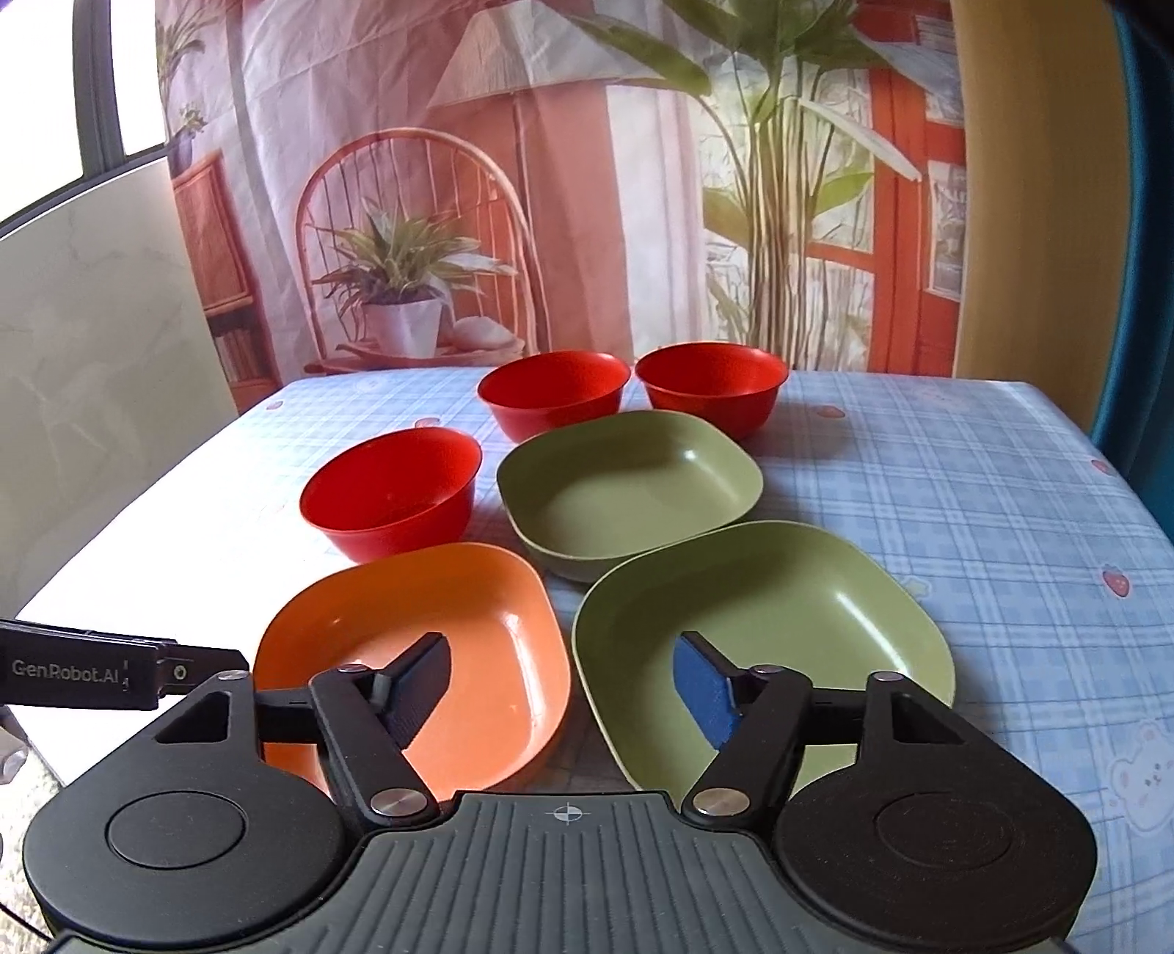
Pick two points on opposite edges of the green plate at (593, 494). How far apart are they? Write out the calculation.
Actual span ≈ 14.9 cm
Edges: (515, 529), (729, 439)
Span in pixels = √((729 − 515)² + (529 − 439)²) = 232 px
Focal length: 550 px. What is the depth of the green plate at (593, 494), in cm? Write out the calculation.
Distance from the camera = focal length × actual span ÷ span in pixels = 550 × 14.9 ÷ 232 = 35.3 cm
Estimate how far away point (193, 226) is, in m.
0.785
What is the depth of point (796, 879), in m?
0.042
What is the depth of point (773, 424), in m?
0.422
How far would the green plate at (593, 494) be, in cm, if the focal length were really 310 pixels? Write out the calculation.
Distance from the camera = focal length × actual span ÷ span in pixels = 310 × 14.9 ÷ 232 = 19.9 cm
